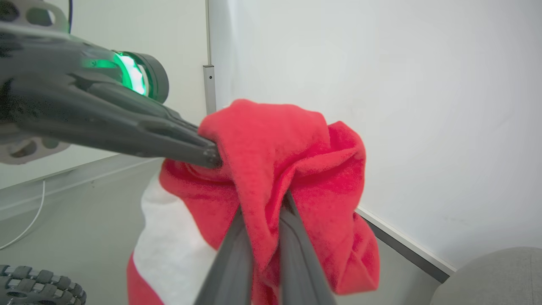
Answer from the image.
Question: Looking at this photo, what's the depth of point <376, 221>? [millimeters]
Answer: approximately 670 mm

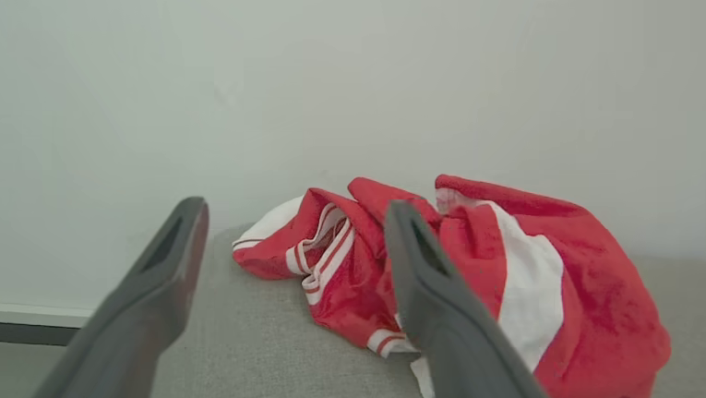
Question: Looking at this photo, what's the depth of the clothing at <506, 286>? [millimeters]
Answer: approximately 266 mm

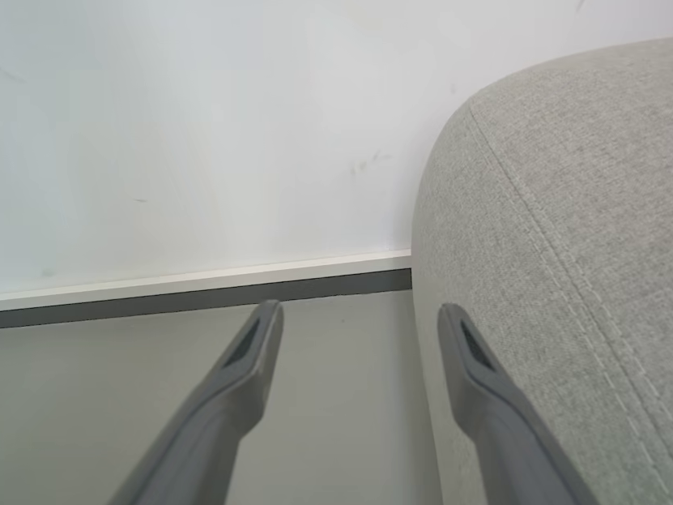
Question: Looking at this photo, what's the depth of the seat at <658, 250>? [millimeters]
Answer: approximately 114 mm

